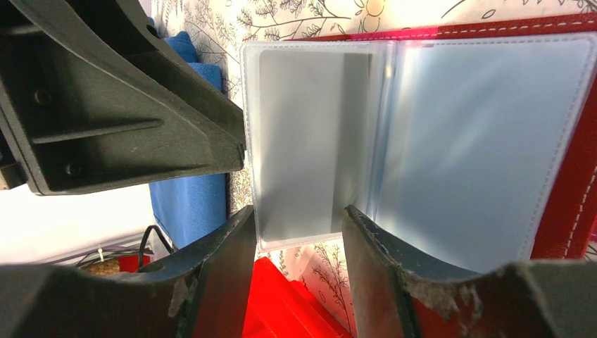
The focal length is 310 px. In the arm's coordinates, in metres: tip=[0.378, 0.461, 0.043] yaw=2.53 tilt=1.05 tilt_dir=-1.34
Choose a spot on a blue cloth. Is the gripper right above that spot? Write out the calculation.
Blue cloth: at (187, 197)
Going straight down, the gripper lands at: (299, 209)
Gap right in the picture ≈ -0.190 m
Gap up in the picture ≈ -0.046 m (measured in the arm's xy plane; from this camera angle, the point appears above the landing spot)
Picture right, in the arm's axes = (cos(yaw), sin(yaw)) = (cos(2.53), sin(2.53)) = (-0.819, 0.574)
Picture up, in the arm's axes = (-sin(yaw), cos(yaw)) = (-0.574, -0.819)
Move = gap right × picture right + gap up × picture up = -0.190 × (-0.819, 0.574) + (-0.046) × (-0.574, -0.819) = (0.182, -0.071) m
Target = tip + move = (0.378, 0.461) + (0.182, -0.071) = (0.560, 0.390) m
Length of the move = √(0.182² + (-0.071)²) = 0.195 m
Lined up (within 0.02 m)? 0.195 ≥ 0.02, so no
